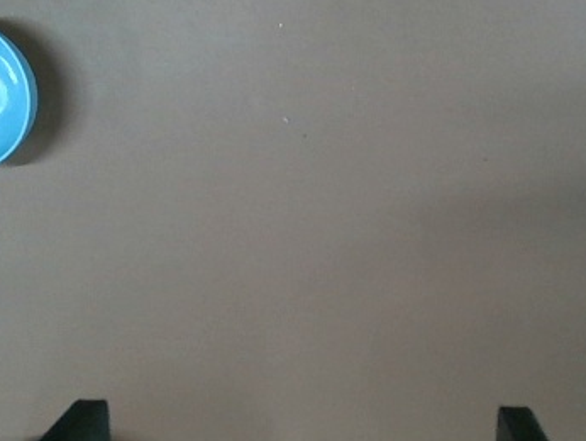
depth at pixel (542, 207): 61.2 cm.
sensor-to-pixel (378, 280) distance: 64.4 cm.
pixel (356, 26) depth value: 58.8 cm.
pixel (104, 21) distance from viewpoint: 60.8 cm.
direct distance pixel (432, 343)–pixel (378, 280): 8.6 cm.
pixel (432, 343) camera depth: 65.5 cm.
